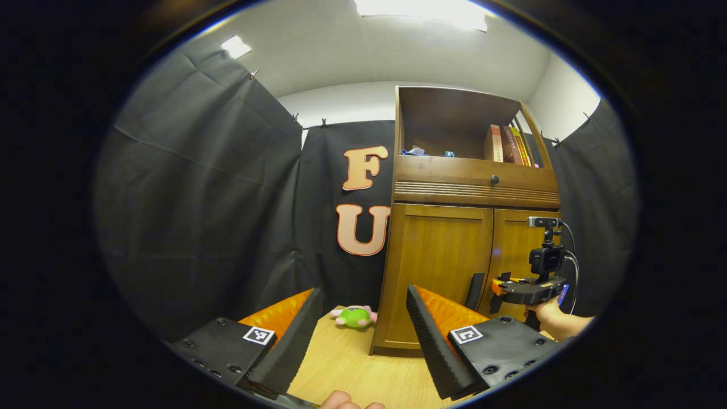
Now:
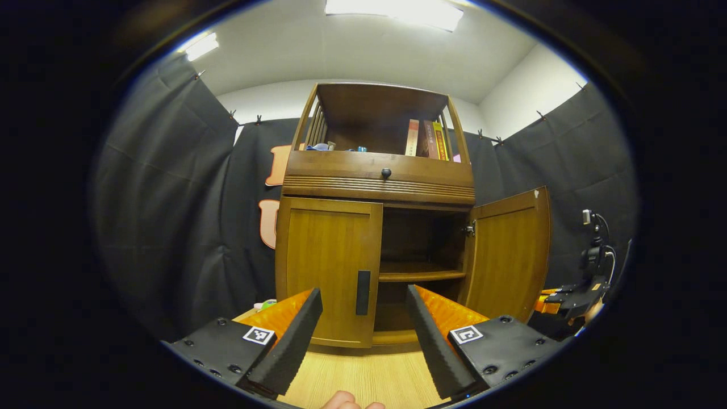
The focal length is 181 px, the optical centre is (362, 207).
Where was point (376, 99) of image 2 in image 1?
[456, 103]
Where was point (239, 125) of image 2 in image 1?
[304, 128]
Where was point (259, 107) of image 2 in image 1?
[324, 110]
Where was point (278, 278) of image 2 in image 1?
[386, 284]
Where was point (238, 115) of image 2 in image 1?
[302, 118]
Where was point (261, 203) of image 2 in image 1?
[338, 208]
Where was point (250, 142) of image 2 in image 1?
[319, 145]
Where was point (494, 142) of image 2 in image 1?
[553, 143]
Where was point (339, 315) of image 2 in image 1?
hidden
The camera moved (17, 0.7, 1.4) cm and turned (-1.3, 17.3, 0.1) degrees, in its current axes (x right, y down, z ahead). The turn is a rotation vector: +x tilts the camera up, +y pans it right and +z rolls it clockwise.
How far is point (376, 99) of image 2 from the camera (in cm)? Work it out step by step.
In image 1: (456, 103)
Lens distortion: too large to triangulate
Depth by eye ≈ 73.2 cm
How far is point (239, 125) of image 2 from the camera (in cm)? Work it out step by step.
In image 1: (304, 128)
Lens distortion: too large to triangulate
Depth by eye ≈ 117.6 cm
